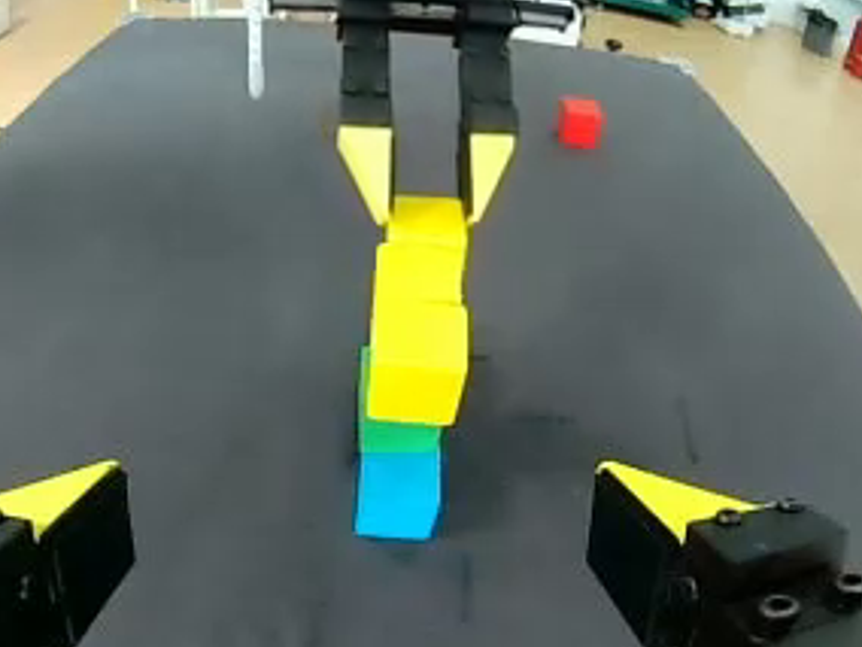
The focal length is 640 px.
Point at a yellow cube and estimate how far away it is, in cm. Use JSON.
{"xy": [420, 338], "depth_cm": 20.6}
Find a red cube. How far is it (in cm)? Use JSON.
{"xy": [584, 116], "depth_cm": 49.3}
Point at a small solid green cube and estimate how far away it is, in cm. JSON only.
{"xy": [374, 435], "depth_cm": 23.4}
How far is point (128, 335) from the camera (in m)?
0.314
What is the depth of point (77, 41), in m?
2.723
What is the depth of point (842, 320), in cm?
35.5
